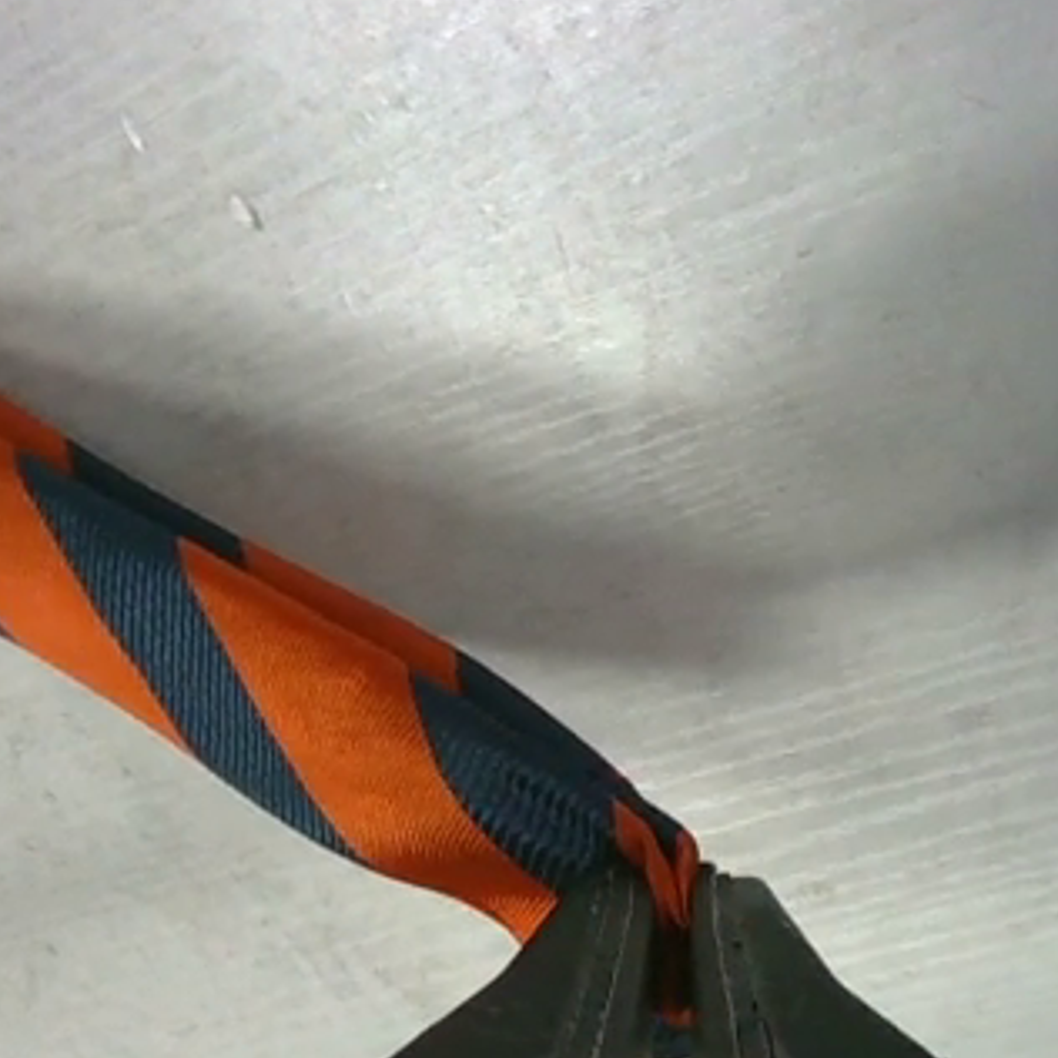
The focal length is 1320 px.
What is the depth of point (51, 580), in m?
0.175
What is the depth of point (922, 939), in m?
0.220
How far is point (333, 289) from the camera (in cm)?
17.2
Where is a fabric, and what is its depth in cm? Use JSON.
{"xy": [366, 731], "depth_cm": 16.0}
